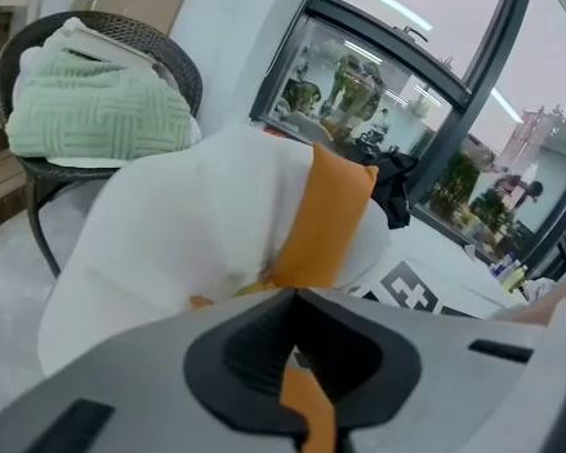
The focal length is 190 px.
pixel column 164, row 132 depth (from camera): 0.320 metres
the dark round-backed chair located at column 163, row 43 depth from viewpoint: 0.413 metres
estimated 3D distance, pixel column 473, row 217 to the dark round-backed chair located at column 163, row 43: 1.867 metres
